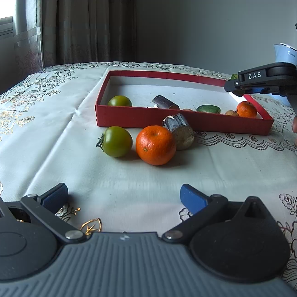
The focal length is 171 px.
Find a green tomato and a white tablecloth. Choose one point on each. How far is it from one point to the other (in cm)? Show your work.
Green tomato: pixel (116, 141), depth ≈ 18.0 cm
White tablecloth: pixel (60, 159), depth ≈ 18.9 cm
Offset across the image ≈ 7.0 cm
Depth offset = 18.9 - 18.0 = 0.9 cm
Distance = √(offset across the image² + depth offset²) = √(7.0² + 0.9²) = 7.1 cm
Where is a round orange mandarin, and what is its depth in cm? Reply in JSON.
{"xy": [155, 145], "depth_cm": 17.0}
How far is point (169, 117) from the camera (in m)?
0.210
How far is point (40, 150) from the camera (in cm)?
20.2
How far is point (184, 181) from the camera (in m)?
0.165
